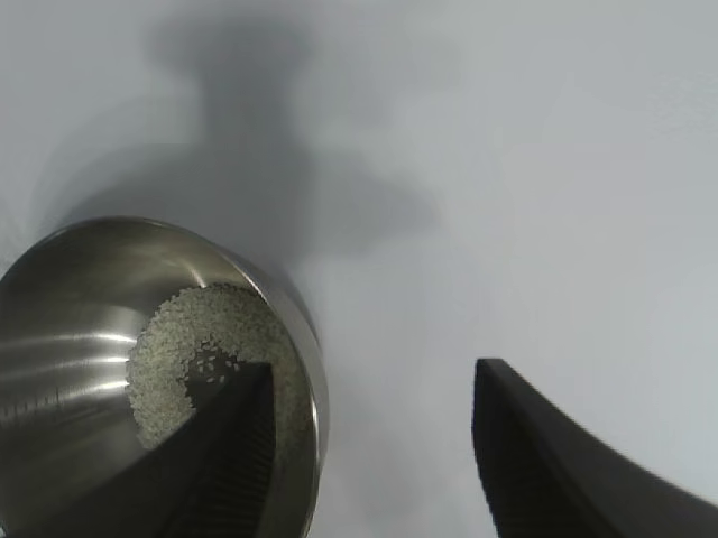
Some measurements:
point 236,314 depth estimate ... 342 millimeters
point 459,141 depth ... 327 millimeters
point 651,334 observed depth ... 301 millimeters
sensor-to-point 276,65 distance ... 353 millimeters
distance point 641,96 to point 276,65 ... 208 millimeters
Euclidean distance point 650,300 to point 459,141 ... 132 millimeters
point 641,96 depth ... 308 millimeters
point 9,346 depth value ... 290 millimeters
